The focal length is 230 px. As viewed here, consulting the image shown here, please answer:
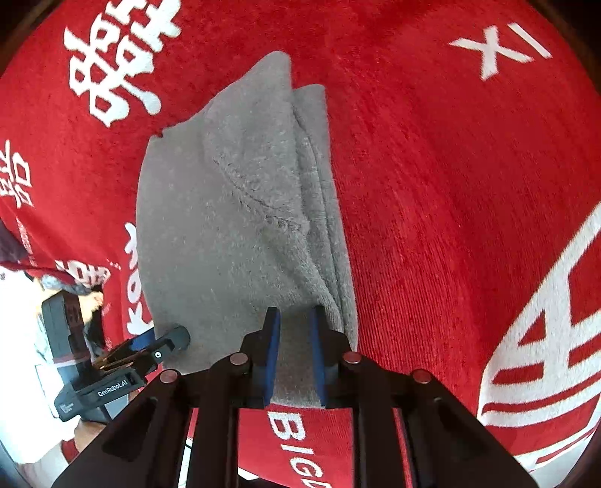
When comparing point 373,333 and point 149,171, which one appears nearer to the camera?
point 373,333

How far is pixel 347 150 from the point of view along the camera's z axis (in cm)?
13.9

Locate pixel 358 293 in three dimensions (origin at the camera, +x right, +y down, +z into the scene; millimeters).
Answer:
(35, 22, 126)

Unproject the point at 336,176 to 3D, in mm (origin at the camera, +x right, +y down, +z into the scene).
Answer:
(25, -49, 140)

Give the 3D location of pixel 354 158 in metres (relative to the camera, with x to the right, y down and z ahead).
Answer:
(0.037, -0.061, 0.137)

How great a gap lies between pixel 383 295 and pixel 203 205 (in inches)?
5.33

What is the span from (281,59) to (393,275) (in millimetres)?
183

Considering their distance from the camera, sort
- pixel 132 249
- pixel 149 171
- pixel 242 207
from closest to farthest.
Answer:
pixel 242 207
pixel 149 171
pixel 132 249

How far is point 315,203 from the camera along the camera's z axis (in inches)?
5.12

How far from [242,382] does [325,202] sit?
0.341 ft

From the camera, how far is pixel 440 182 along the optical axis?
11.6 cm

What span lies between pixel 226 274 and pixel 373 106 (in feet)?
0.514

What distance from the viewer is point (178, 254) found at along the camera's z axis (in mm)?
166

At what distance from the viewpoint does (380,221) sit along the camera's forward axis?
127 mm

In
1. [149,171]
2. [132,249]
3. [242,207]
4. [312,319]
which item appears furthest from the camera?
[132,249]

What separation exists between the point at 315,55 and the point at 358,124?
90 millimetres

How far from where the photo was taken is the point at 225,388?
2.44 inches

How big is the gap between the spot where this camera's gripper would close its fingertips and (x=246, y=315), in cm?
3.3

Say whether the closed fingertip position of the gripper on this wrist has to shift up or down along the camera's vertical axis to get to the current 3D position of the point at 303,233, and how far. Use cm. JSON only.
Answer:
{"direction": "up", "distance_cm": 4.8}

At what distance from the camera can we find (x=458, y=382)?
9.3cm

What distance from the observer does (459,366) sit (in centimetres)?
9.5

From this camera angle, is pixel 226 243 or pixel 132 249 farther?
pixel 132 249

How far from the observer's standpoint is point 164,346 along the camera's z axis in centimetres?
14.4

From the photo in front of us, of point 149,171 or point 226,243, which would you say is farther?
point 149,171

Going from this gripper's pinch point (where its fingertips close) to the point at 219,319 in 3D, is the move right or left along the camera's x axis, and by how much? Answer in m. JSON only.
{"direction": "left", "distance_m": 0.054}

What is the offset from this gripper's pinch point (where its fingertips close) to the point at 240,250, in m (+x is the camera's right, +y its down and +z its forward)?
(-0.036, -0.038, 0.011)

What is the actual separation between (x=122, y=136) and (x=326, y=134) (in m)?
0.255
